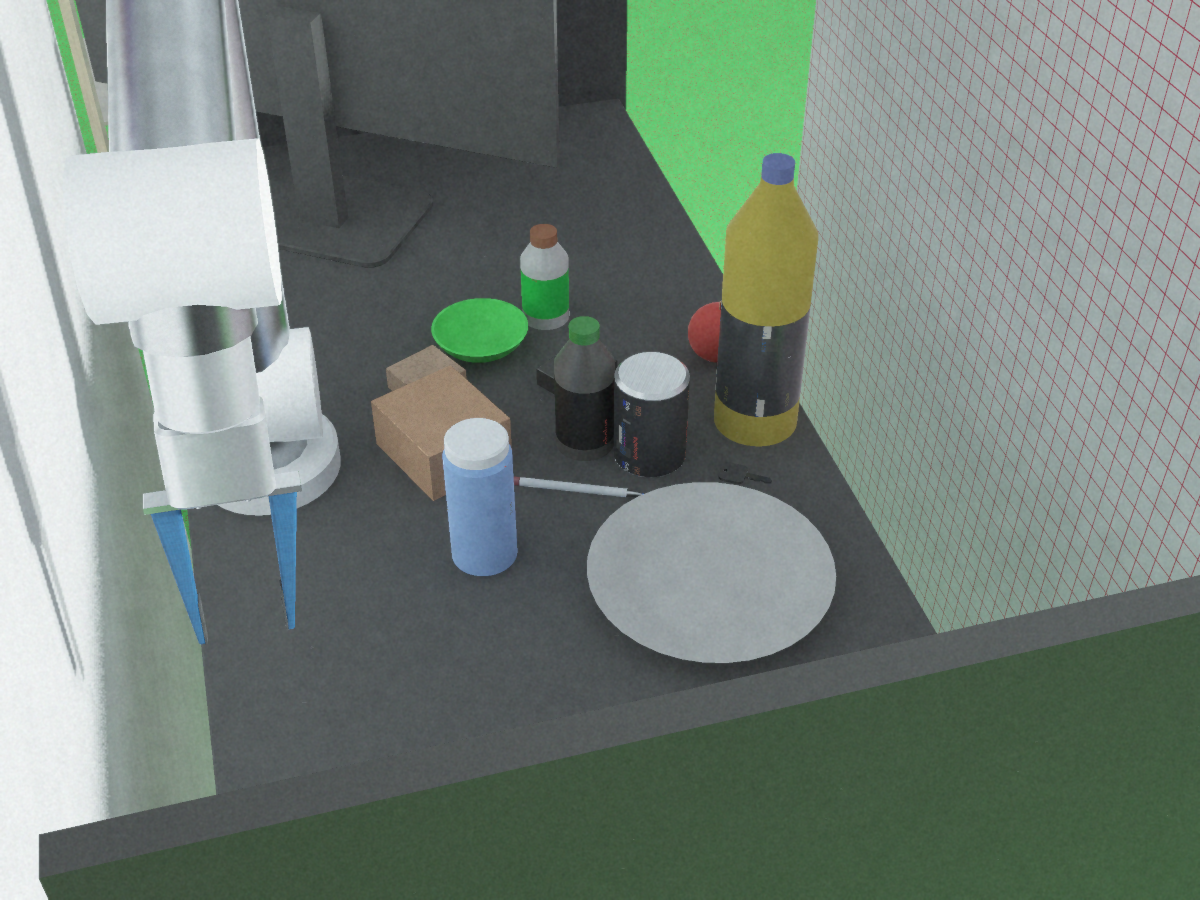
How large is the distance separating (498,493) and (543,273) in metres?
0.385

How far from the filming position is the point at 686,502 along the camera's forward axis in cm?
144.0

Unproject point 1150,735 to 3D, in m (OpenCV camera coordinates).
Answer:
(0.267, 0.138, 0.713)

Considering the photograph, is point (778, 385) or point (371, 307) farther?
point (371, 307)

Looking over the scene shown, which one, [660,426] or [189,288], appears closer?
[189,288]

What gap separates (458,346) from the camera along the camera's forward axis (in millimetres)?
1645

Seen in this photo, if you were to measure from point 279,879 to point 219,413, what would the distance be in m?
0.451

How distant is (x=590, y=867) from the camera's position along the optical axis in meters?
0.653

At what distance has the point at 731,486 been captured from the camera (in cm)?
144.6

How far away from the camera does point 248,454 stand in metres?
1.015

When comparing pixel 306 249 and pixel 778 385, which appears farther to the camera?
pixel 306 249

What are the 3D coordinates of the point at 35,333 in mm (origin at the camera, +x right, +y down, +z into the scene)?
(-476, -98, 1240)

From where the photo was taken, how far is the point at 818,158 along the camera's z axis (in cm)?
218.4

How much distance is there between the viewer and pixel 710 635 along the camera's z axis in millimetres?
1327

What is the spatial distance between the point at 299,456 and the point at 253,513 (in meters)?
0.072

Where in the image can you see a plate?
[711,572]

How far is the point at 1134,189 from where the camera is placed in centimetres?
142.3

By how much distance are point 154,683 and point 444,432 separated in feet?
1.499
